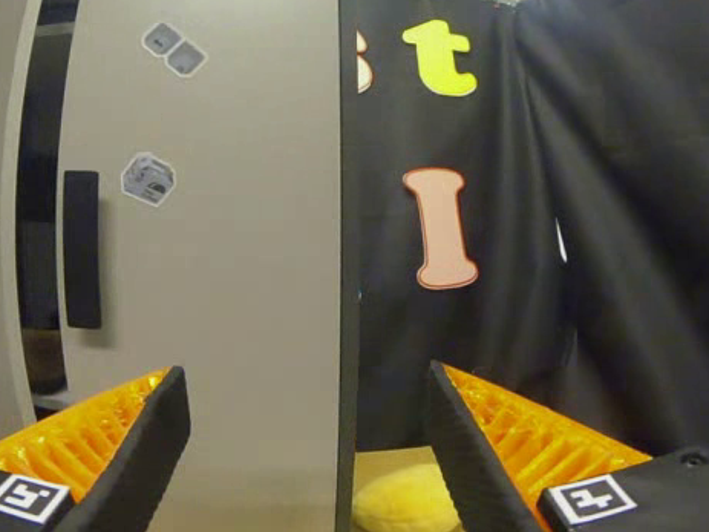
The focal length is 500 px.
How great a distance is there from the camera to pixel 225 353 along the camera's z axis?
0.359 m

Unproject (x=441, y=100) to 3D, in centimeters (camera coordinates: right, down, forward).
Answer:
(23.9, -48.5, 121.1)

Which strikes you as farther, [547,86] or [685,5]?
[547,86]

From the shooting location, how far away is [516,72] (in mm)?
1281

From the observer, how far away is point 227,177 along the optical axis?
358 mm

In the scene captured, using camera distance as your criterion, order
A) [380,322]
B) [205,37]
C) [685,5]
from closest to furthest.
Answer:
[205,37]
[685,5]
[380,322]

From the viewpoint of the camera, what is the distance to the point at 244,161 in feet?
1.182

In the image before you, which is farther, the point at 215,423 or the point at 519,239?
the point at 519,239

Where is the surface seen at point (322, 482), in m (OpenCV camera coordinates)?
(-0.022, 0.207, 0.375)

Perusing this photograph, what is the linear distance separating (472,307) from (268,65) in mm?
970

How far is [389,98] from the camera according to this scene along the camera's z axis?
1.168 metres

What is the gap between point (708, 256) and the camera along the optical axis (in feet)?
2.522

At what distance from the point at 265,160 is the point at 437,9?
117.1cm

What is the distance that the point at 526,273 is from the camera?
1232 mm

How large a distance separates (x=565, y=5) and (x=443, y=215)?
29.31 inches

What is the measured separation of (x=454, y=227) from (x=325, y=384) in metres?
0.880

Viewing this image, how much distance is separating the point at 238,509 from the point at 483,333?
0.941 m

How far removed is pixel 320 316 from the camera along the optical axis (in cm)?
37.0

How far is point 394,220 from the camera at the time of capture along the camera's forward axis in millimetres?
1150

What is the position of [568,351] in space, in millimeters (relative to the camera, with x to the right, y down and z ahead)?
(562, 278, 1201)

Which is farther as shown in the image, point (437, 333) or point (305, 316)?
point (437, 333)

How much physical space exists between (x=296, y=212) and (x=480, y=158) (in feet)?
3.204

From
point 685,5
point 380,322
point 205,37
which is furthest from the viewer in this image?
point 380,322
